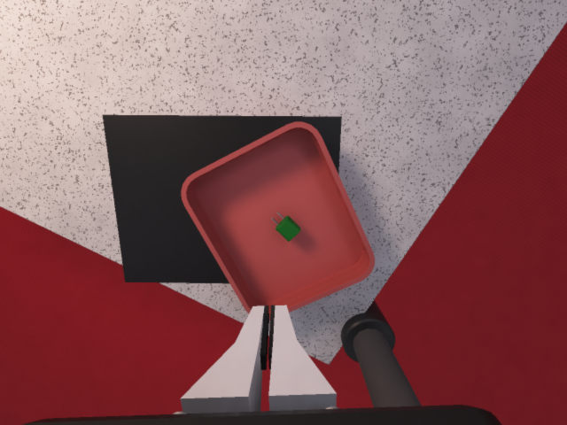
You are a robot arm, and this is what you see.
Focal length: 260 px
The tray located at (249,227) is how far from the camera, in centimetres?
41.9 cm.
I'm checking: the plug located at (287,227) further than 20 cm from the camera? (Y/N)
Y.
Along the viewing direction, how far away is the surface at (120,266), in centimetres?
125.3 cm.
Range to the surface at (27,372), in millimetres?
1393 mm.
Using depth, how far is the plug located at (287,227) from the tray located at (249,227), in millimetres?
66 mm.
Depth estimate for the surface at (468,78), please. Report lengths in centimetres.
37.1 cm.
